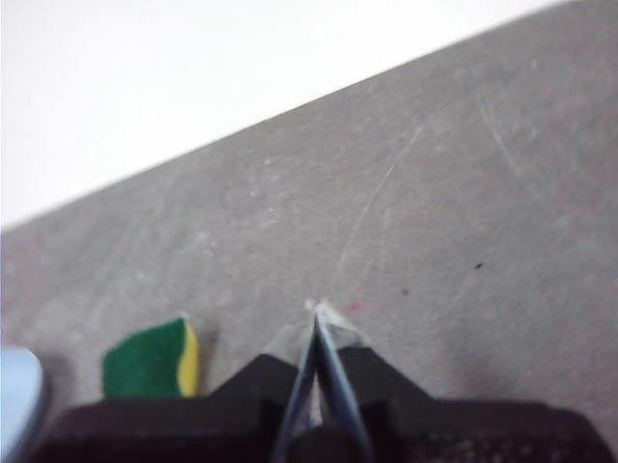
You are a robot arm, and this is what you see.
Query: To close up the packing gap between the gripper and the sponge, which direction should the sponge be pushed, as seen from the camera, left or right?
Result: Right
Query: From which side should air be blown at the sponge to move it away from the photo's middle, right or left?
Result: Right
